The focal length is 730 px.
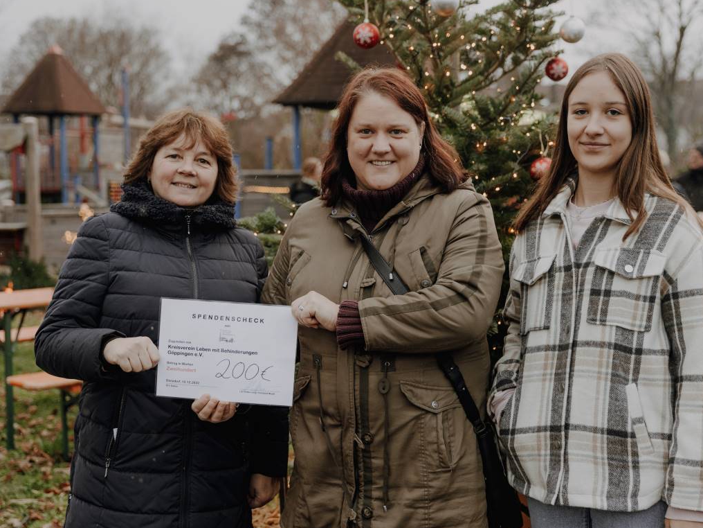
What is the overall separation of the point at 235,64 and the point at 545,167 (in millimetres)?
41674

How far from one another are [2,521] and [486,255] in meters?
4.07

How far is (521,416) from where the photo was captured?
7.55 feet

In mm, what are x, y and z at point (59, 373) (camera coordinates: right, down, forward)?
(-1008, 378, 2505)

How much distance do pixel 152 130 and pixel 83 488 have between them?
1310mm

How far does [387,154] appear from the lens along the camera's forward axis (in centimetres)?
242

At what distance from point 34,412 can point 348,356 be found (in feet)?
19.9

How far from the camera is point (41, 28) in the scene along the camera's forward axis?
46506mm

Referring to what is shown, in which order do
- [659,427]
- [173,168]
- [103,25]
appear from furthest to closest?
[103,25] → [173,168] → [659,427]

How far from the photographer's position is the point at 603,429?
2.15 m

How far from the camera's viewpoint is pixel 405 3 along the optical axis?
164 inches

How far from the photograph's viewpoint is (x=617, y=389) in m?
2.13

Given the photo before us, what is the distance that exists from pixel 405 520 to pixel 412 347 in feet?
1.84

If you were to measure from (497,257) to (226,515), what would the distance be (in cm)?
133

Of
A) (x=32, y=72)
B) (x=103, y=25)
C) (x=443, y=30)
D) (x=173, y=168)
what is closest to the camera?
(x=173, y=168)

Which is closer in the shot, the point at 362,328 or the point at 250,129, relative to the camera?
the point at 362,328

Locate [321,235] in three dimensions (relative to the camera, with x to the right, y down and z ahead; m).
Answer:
(-0.10, -0.10, 2.54)

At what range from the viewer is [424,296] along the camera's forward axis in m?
2.23

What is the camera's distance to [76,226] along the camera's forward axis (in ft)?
49.1

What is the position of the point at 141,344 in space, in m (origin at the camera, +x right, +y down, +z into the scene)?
(-0.69, 0.26, 2.37)

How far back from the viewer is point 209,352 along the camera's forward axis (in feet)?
8.06

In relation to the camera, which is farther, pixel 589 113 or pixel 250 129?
pixel 250 129

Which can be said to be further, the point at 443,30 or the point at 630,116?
the point at 443,30
